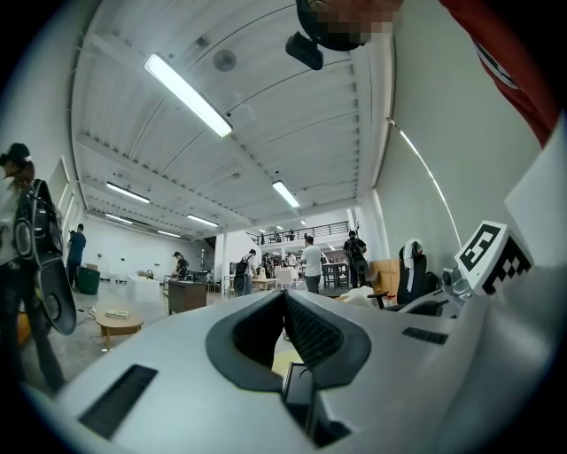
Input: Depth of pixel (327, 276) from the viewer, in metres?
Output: Its depth is about 4.07 m.
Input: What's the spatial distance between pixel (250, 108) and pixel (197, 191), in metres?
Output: They're about 2.53 m apart.
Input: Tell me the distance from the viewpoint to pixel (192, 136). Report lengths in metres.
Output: It's 1.66 m away.
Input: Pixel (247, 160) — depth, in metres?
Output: I'd estimate 2.24 m.
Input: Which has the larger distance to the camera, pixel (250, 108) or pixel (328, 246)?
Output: Looks like pixel (328, 246).
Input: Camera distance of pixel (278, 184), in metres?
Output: About 2.58 m from the camera.
